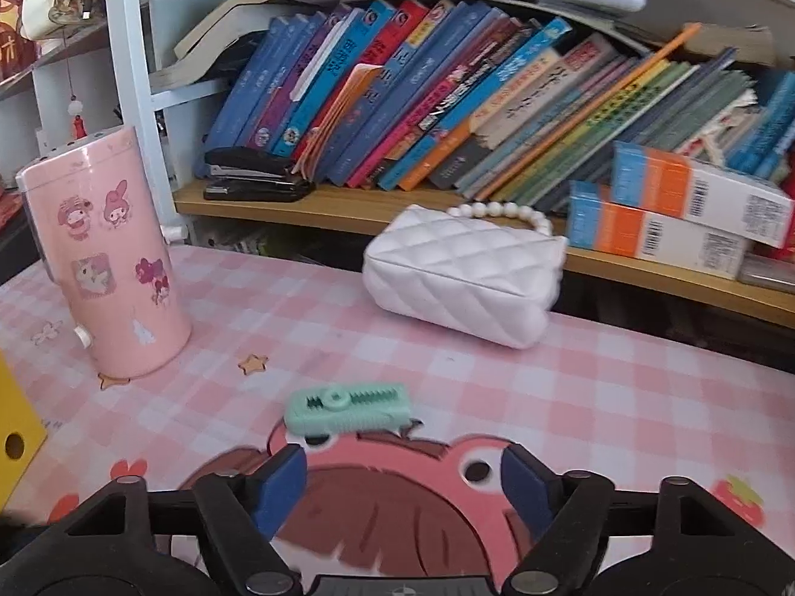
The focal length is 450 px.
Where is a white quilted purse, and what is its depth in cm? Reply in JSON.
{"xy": [485, 280], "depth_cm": 25.9}
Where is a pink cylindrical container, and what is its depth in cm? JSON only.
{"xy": [86, 193], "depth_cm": 20.2}
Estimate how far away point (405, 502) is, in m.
0.204
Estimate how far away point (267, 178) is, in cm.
42.3
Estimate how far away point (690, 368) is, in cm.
26.6
